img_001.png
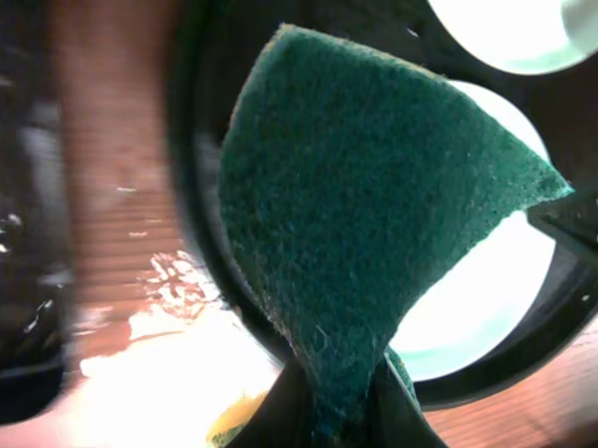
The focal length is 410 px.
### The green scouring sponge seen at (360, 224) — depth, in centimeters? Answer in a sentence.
Looking through the camera, the green scouring sponge seen at (360, 224) is about 6.7 centimetres away.

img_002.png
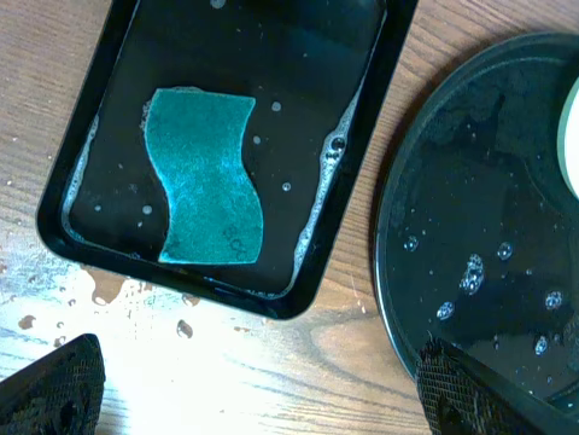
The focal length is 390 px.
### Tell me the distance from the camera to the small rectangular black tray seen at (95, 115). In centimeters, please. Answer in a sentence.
The depth at the small rectangular black tray seen at (95, 115) is 25.2 centimetres.

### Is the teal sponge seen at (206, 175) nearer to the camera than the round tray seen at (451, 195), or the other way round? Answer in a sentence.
Between the round tray seen at (451, 195) and the teal sponge seen at (206, 175), the one that comes first in depth is the teal sponge.

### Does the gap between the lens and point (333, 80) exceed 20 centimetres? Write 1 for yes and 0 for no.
1

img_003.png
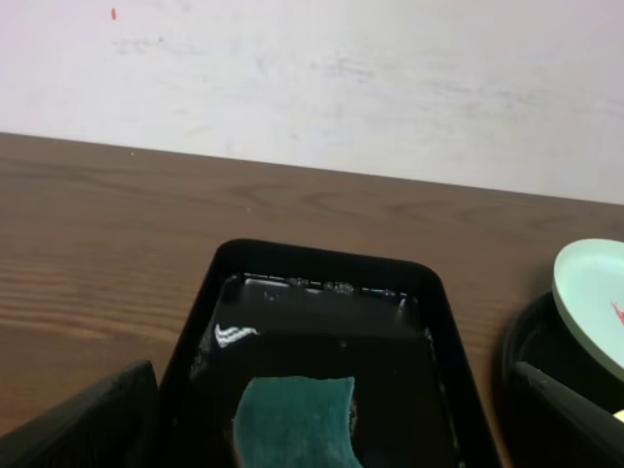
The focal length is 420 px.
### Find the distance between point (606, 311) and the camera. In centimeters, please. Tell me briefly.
Point (606, 311) sits 36.4 centimetres from the camera.

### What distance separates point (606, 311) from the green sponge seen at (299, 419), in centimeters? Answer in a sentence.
The estimated distance from the green sponge seen at (299, 419) to point (606, 311) is 29.6 centimetres.

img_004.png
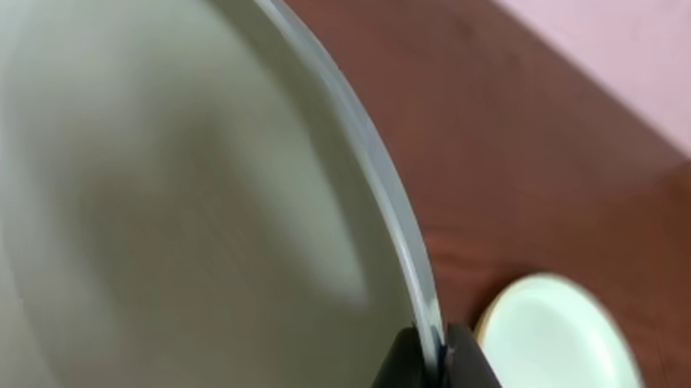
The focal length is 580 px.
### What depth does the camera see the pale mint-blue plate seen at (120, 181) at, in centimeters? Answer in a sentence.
The range from the camera to the pale mint-blue plate seen at (120, 181) is 14.0 centimetres.

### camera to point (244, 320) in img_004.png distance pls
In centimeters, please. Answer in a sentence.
The distance between the lens and point (244, 320) in img_004.png is 13.1 centimetres.

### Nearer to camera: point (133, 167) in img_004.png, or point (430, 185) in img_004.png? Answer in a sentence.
Weighing point (133, 167) in img_004.png against point (430, 185) in img_004.png for camera distance, the nearer is point (133, 167) in img_004.png.

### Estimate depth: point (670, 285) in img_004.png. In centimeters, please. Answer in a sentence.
From the lens, point (670, 285) in img_004.png is about 61.3 centimetres away.

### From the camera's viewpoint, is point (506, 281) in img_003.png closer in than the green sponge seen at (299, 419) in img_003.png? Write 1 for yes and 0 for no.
0

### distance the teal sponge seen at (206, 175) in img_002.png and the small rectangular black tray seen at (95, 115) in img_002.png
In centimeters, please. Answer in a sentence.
Measured point to point, the teal sponge seen at (206, 175) in img_002.png and the small rectangular black tray seen at (95, 115) in img_002.png are 8.3 centimetres apart.

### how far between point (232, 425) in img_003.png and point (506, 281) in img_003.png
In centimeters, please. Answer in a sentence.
Point (232, 425) in img_003.png and point (506, 281) in img_003.png are 31.0 centimetres apart.

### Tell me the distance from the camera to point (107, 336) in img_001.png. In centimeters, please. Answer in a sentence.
Point (107, 336) in img_001.png appears at a camera distance of 22.3 centimetres.

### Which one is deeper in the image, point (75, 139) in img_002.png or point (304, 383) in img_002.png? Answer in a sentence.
Checking point (304, 383) in img_002.png against point (75, 139) in img_002.png, the farther from the camera turns out to be point (304, 383) in img_002.png.

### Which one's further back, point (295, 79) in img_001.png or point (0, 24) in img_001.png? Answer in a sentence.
Of the pair point (295, 79) in img_001.png and point (0, 24) in img_001.png, the one farther out is point (0, 24) in img_001.png.

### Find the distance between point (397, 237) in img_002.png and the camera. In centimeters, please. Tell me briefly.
Point (397, 237) in img_002.png sits 33.2 centimetres from the camera.

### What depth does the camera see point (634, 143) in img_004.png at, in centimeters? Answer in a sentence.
The distance between the lens and point (634, 143) in img_004.png is 69.0 centimetres.

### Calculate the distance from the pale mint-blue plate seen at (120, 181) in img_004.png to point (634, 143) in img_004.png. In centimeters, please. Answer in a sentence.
Taking depth into account, the pale mint-blue plate seen at (120, 181) in img_004.png and point (634, 143) in img_004.png are 69.1 centimetres apart.

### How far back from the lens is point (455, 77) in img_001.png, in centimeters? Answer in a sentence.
Relative to the camera, point (455, 77) in img_001.png sits at a depth of 24.0 centimetres.

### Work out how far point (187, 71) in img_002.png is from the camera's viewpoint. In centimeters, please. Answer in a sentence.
Along the camera's viewing axis, point (187, 71) in img_002.png is 27.1 centimetres out.

